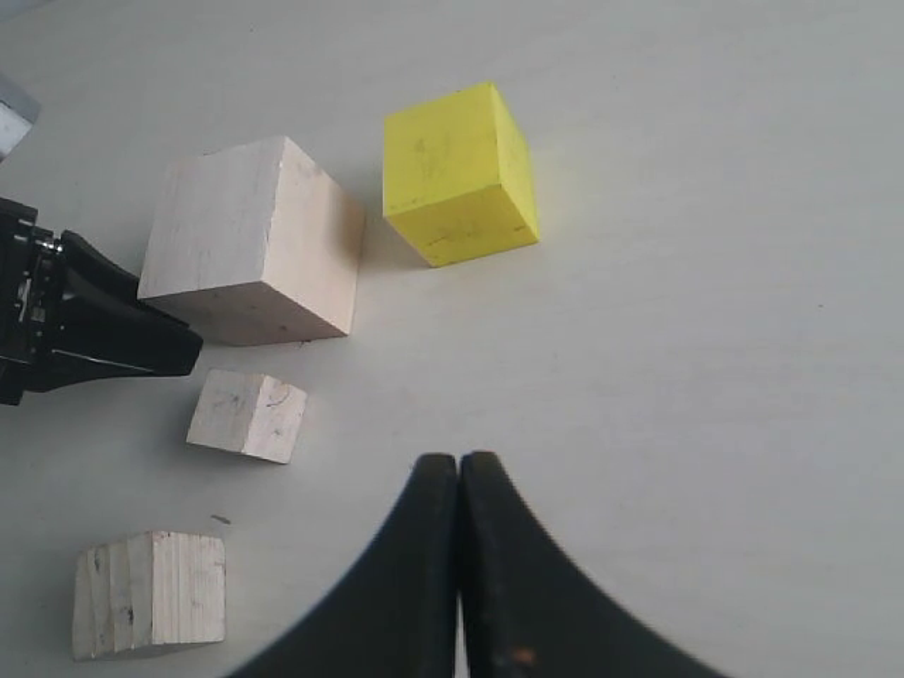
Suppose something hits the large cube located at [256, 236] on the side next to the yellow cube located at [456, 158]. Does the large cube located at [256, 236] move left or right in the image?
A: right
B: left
B

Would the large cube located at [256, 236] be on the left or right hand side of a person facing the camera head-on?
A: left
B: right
B

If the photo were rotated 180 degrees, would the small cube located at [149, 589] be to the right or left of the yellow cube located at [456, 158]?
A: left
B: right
B

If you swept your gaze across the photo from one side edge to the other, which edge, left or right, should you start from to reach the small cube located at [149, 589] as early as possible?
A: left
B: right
A

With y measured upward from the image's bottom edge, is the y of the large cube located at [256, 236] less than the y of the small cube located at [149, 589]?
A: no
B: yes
A

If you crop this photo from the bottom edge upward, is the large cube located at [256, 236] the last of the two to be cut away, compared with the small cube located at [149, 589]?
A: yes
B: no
A

